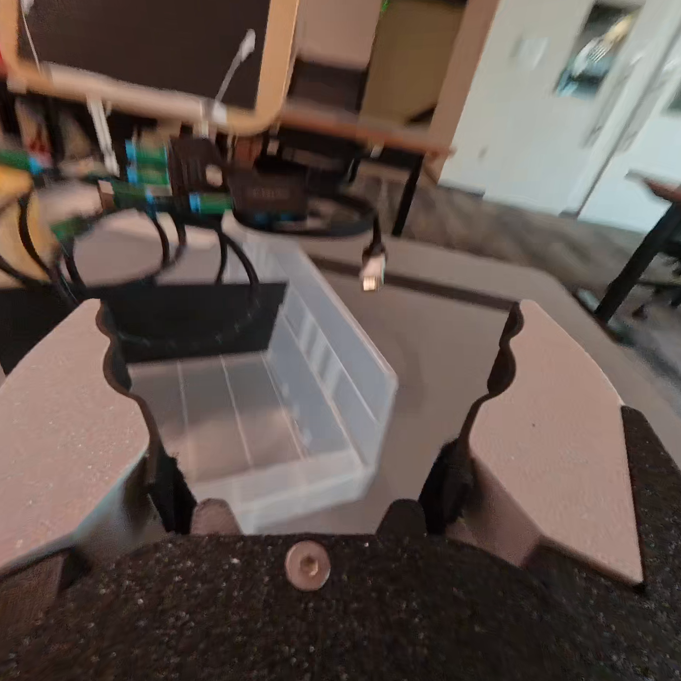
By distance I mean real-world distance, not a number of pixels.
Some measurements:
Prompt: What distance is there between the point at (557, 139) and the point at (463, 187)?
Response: ~1.03 metres

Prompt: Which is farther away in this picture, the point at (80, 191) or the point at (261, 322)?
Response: The point at (80, 191), by depth.

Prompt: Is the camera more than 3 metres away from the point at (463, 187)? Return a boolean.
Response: True

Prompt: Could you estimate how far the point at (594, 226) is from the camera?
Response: That's 4.28 metres.

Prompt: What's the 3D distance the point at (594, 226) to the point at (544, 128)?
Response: It comes to 1.22 metres.

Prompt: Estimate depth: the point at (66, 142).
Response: Around 1.72 metres.

